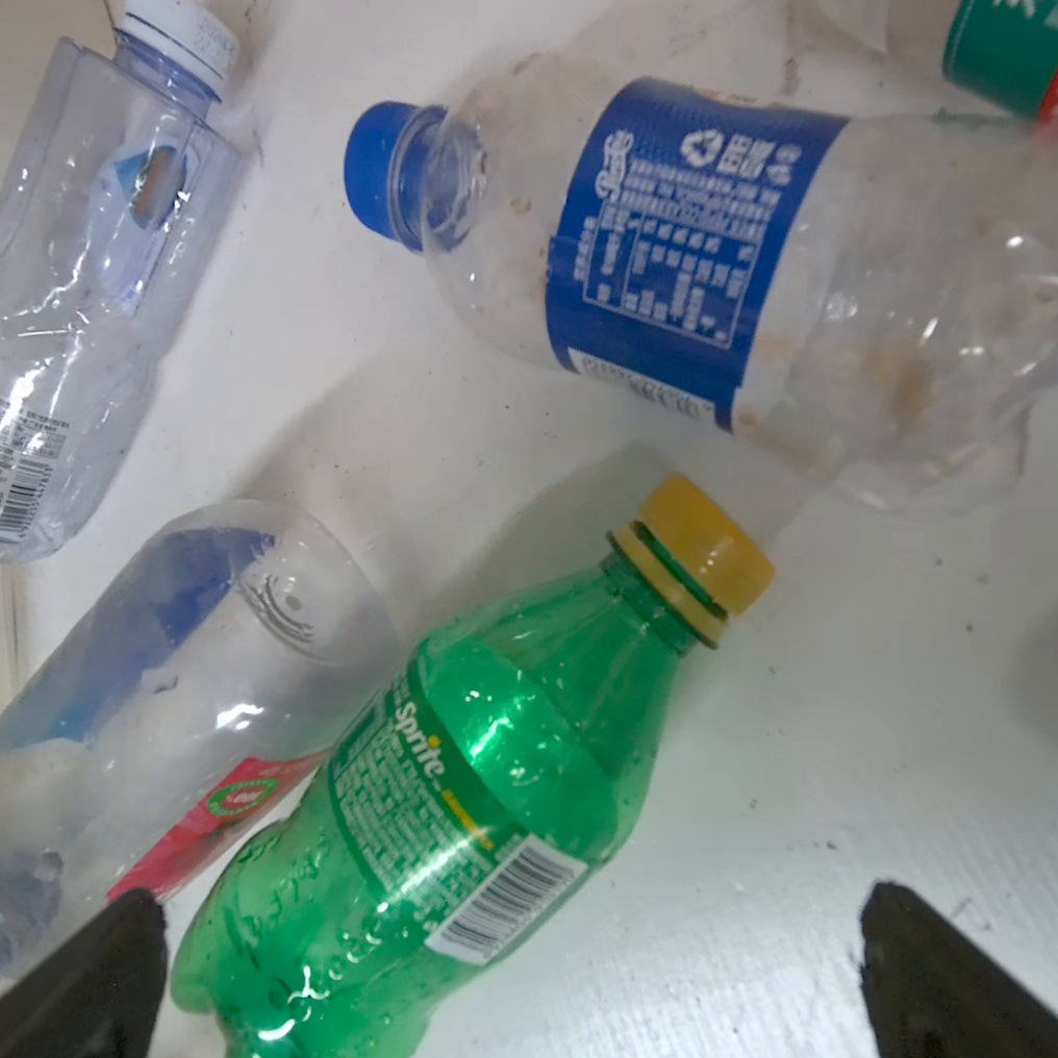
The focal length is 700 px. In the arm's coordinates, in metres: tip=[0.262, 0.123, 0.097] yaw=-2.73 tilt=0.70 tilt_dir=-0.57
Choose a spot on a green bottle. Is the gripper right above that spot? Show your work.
Green bottle: at (467, 786)
Going straight down, the gripper lands at: (620, 828)
Gap right in the image ≈ -0.026 m
Gap up in the image ≈ 0.009 m
Image right, in the arm's axes = (cos(yaw), sin(yaw)) = (cos(-2.73), sin(-2.73)) = (-0.916, -0.400)
Image up, in the arm's axes = (-sin(yaw), cos(yaw)) = (0.400, -0.916)
Move = gap right * image right + gap up * image up = -0.026 * (-0.916, -0.400) + 0.009 * (0.400, -0.916) = (0.027, 0.002) m
Goal = tip + move = (0.262, 0.123) + (0.027, 0.002) = (0.289, 0.125) m
Distance to move = sqrt(0.027^2 + 0.002^2) = 0.027 m
Lined up (within 0.02 m)? 0.027 >= 0.02, so no
